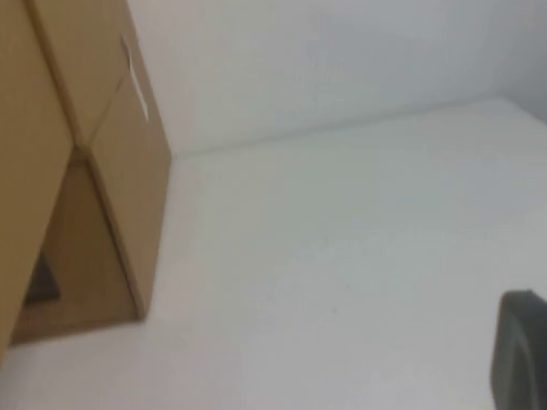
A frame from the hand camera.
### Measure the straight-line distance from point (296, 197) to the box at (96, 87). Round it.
19 centimeters

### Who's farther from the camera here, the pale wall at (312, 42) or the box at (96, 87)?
The pale wall

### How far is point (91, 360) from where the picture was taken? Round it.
39 centimeters

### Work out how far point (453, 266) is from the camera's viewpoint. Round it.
41 centimeters

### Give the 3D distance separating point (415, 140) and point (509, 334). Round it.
50 centimeters

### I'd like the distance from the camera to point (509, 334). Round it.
11 centimeters

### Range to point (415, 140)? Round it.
59 centimeters

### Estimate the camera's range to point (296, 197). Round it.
53 centimeters

